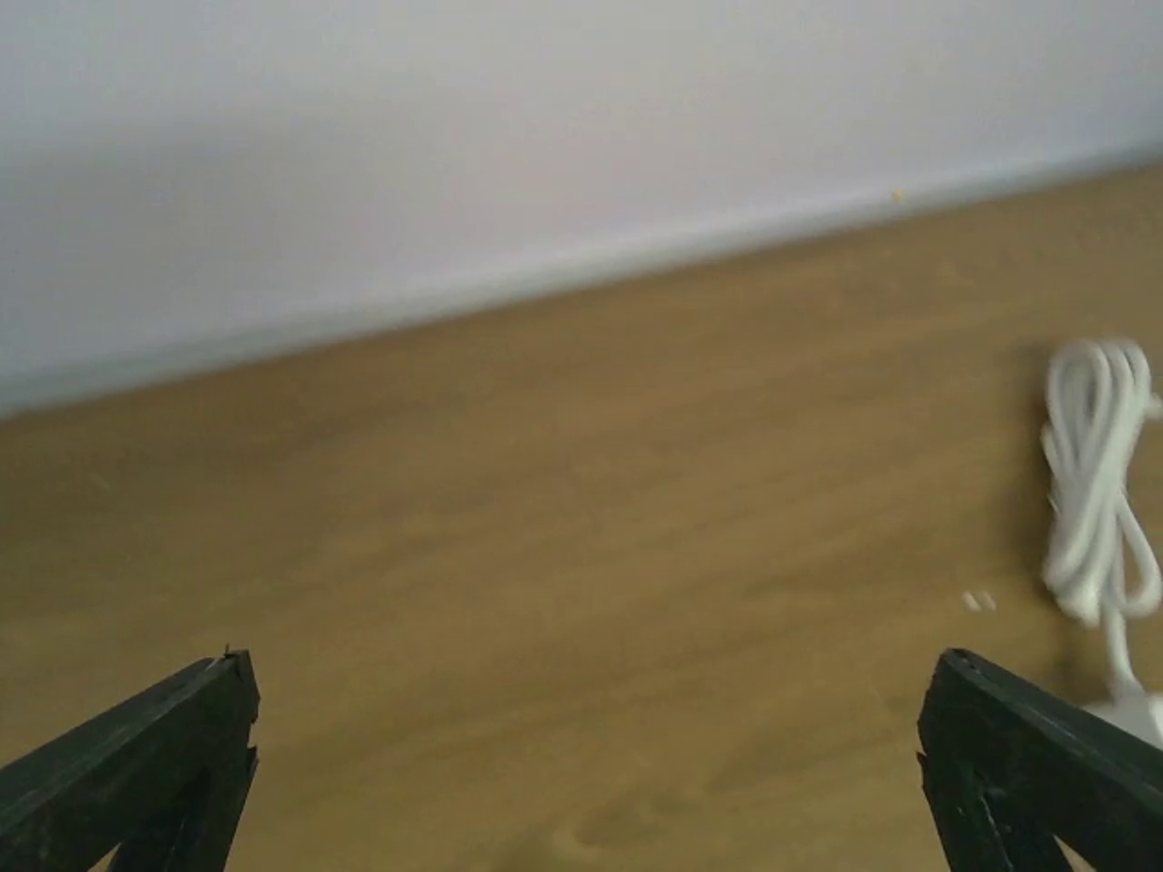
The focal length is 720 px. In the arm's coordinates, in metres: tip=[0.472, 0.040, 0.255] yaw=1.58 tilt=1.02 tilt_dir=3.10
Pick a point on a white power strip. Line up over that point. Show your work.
White power strip: at (1100, 400)
Where the gripper would land: (544, 837)
Gap right in the image ≈ 0.301 m
Gap up in the image ≈ 0.205 m
Image right, in the arm's axes = (cos(yaw), sin(yaw)) = (cos(1.58), sin(1.58)) = (-0.009, 1.000)
Image up, in the arm's axes = (-sin(yaw), cos(yaw)) = (-1.000, -0.009)
Move = gap right × image right + gap up × image up = 0.301 × (-0.009, 1.000) + 0.205 × (-1.000, -0.009) = (-0.208, 0.299) m
Target = tip + move = (0.472, 0.040) + (-0.208, 0.299) = (0.264, 0.339) m
Distance to move = √((-0.208)² + 0.299²) = 0.364 m
Lined up to begin with (within 0.02 m)? 0.364 ≥ 0.02, so no
